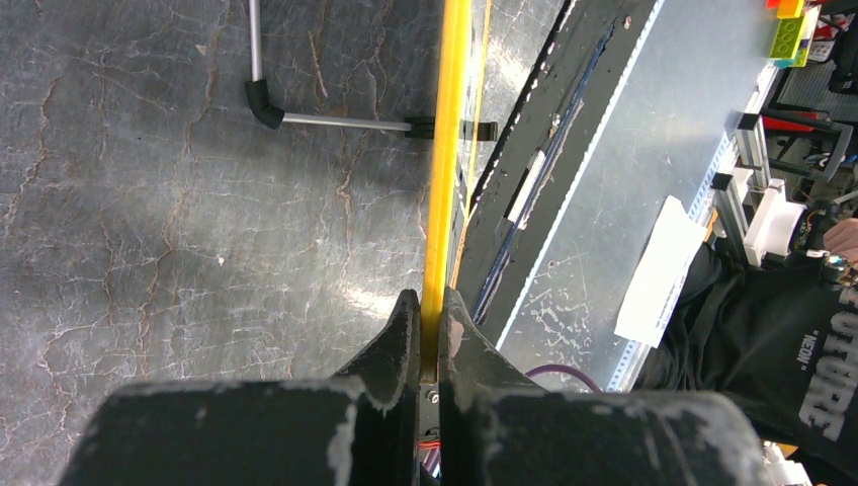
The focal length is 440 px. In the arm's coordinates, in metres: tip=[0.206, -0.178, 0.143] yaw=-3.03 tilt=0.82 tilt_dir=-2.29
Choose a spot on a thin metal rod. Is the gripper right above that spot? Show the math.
Thin metal rod: pixel (254, 60)
Spot straight below the gripper: (279, 209)
Gap right in the picture ≈ -0.004 m
Gap up in the picture ≈ 0.079 m
Picture right, in the arm's axes = (cos(yaw), sin(yaw)) = (cos(-3.03), sin(-3.03)) = (-0.994, -0.111)
Picture up, in the arm's axes = (-sin(yaw), cos(yaw)) = (0.111, -0.994)
Move = gap right * picture right + gap up * picture up = -0.004 * (-0.994, -0.111) + 0.079 * (0.111, -0.994) = (0.013, -0.078) m
New position = tip + move = (0.206, -0.178) + (0.013, -0.078) = (0.219, -0.256) m
Length of the move = sqrt(0.013^2 + (-0.078)^2) = 0.079 m
Lined up (within 0.02 m)? 0.079 >= 0.02, so no
